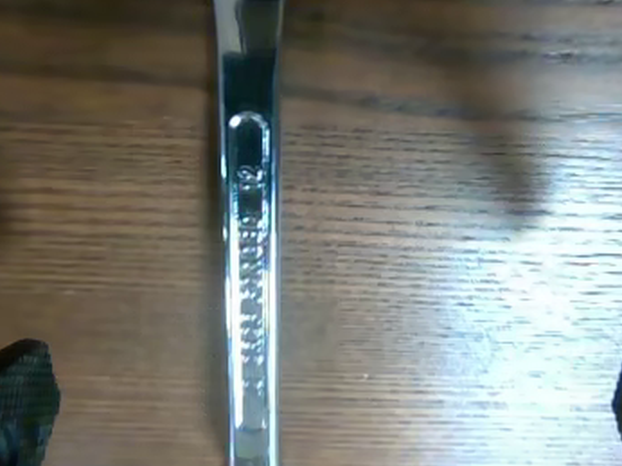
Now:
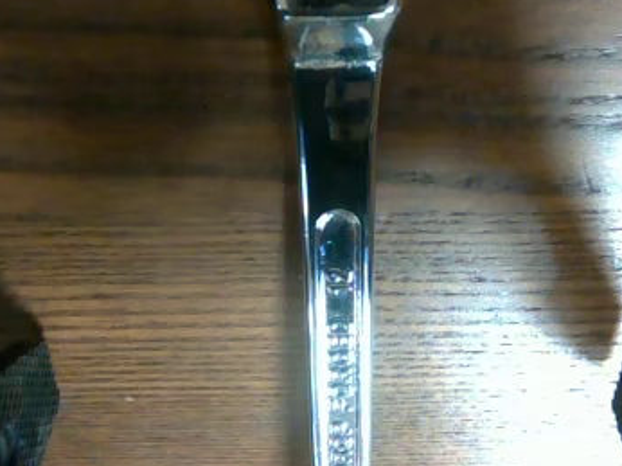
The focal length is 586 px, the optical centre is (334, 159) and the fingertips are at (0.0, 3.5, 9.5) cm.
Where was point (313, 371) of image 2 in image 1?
[228, 272]
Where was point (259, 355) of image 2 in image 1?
[186, 255]
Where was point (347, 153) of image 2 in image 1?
[256, 61]
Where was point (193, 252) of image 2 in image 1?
[128, 153]
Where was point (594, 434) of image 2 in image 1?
[485, 347]
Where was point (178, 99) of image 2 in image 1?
[119, 10]
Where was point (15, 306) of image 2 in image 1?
out of view
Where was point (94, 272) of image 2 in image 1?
[42, 167]
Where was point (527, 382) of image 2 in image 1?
[423, 294]
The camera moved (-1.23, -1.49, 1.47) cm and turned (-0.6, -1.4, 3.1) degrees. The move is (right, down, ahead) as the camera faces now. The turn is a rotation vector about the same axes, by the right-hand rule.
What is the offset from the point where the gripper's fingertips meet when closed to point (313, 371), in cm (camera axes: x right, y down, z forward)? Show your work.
In image 1: (228, 272)
Lens distortion: small
With the camera's turn undone = (228, 272) rotated by (0.6, 1.4, -3.1) degrees = (249, 270)
Shift in y = 270 - 371 = -101 px
Pixels from centre = 270 - 159 = 111 px
Depth = (focal length × move down - pixels from centre × move ahead) / shift = (586 × (-1.49) - 111 × 1.47) / (-101) = (-873.14 - 163.17) / (-101) = -1036.31 / (-101) = 10.3 cm
Right of the camera = (x - centre x) × depth / focal length = (313 - 334) × 10.3 / 586 = -0.4 cm
Down from the camera = (y - centre y) × depth / focal length = (371 - 159) × 10.3 / 586 = 3.7 cm
From the fingertips = (right, down, depth) - fingertips = (-0.4, 3.7, 10.3) - (0.0, 3.5, 9.5) = (-0.4, 0.2, 0.8) cm
Is that point where the fingertips would close? maybe
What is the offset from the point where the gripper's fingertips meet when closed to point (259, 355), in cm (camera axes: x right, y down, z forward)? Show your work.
In image 1: (186, 255)
Lens distortion: small
With the camera's turn undone = (186, 255) rotated by (0.6, 1.4, -3.1) degrees = (207, 256)
Shift in y = 256 - 355 = -99 px
Pixels from centre = 256 - 159 = 97 px
Depth = (focal length × move down - pixels from centre × move ahead) / shift = (586 × (-1.49) - 97 × 1.47) / (-99) = (-873.14 - 142.59) / (-99) = -1015.73 / (-99) = 10.3 cm
Right of the camera = (x - centre x) × depth / focal length = (259 - 334) × 10.3 / 586 = -1.3 cm
Down from the camera = (y - centre y) × depth / focal length = (355 - 159) × 10.3 / 586 = 3.4 cm
From the fingertips = (right, down, depth) - fingertips = (-1.3, 3.4, 10.3) - (0.0, 3.5, 9.5) = (-1.3, -0.1, 0.8) cm
Is that point where the fingertips would close? maybe
